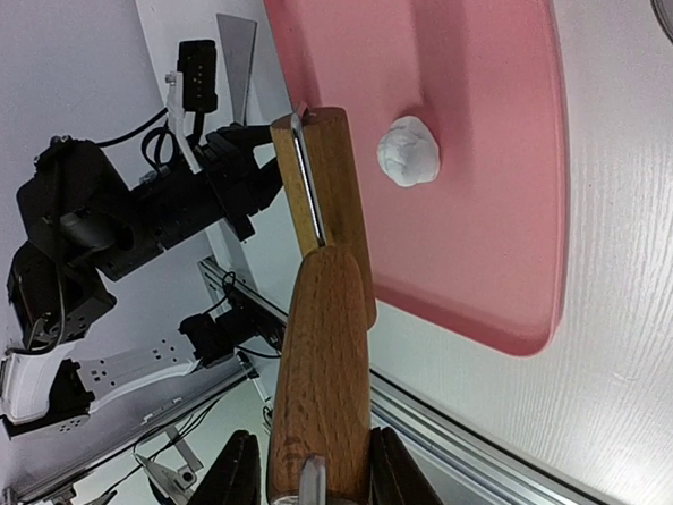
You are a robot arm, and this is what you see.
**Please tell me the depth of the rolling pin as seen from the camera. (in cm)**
14.8

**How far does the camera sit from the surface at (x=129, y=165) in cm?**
64.1

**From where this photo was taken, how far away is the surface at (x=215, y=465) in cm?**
6.8

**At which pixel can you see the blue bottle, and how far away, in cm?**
blue bottle not found

